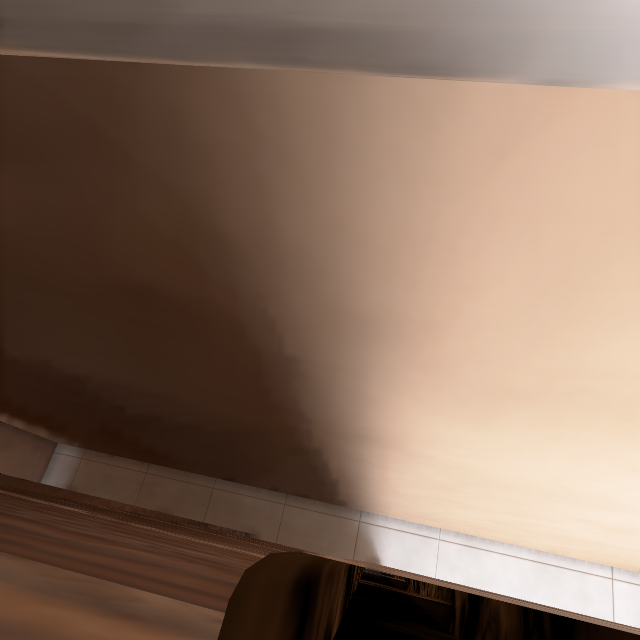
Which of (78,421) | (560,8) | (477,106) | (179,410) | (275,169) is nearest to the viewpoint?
(560,8)

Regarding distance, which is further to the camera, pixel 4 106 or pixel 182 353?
pixel 182 353

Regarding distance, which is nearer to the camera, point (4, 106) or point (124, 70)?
point (124, 70)

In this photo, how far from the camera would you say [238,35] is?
110mm

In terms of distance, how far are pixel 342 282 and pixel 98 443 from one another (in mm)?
2140

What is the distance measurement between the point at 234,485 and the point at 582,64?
2.602 metres

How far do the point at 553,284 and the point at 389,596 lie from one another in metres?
0.247

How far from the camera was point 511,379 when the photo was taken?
0.545m

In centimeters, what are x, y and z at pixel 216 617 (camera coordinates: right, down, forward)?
(-1.9, 5.6, 9.1)

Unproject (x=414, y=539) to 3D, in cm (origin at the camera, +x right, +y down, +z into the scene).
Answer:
(44.8, 104.2, 230.6)

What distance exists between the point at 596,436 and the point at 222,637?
0.755 metres

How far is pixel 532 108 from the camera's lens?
24.0 cm

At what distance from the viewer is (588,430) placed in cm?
64.1

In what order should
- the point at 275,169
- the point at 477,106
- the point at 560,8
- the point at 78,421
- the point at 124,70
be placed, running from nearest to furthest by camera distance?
1. the point at 560,8
2. the point at 477,106
3. the point at 124,70
4. the point at 275,169
5. the point at 78,421

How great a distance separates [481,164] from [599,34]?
7.63 inches

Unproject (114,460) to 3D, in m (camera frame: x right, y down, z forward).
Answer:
(-1.101, 0.753, 2.604)

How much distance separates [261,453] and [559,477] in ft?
2.679

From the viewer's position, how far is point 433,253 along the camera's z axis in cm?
36.5

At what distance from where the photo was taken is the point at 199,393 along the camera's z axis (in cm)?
92.5

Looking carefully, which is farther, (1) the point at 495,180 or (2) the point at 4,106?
(2) the point at 4,106

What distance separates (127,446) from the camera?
205.9cm

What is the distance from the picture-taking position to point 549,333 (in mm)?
435

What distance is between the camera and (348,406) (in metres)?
0.785
